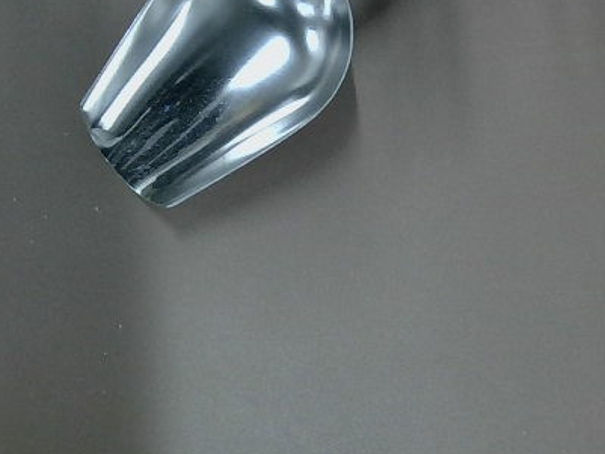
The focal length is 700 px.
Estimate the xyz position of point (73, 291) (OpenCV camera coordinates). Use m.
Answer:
(-0.120, 0.034, 0.362)

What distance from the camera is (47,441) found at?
366mm

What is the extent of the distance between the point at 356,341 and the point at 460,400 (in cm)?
6.2

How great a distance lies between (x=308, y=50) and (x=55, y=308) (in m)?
0.19

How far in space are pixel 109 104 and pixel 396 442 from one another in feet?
0.74

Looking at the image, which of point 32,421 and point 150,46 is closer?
point 150,46

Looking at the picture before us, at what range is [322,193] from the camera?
0.36 meters

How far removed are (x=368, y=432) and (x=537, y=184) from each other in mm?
155

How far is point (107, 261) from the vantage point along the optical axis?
0.36 meters

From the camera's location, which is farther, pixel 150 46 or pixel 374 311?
pixel 374 311

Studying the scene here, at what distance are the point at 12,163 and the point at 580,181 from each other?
11.62 inches

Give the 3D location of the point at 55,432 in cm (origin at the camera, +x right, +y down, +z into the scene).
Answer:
(-13.0, 10.8, 36.6)

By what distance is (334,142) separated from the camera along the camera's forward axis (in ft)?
1.19

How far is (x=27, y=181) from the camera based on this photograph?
0.36m

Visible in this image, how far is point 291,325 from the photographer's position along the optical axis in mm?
367

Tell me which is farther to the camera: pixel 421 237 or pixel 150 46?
pixel 421 237

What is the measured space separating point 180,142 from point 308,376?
5.43 inches

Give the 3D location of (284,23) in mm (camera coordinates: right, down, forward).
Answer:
(-9, -97, 329)

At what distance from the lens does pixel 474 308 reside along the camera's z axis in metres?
0.37

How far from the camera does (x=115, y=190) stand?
14.19 inches

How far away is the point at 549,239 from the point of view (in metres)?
0.37
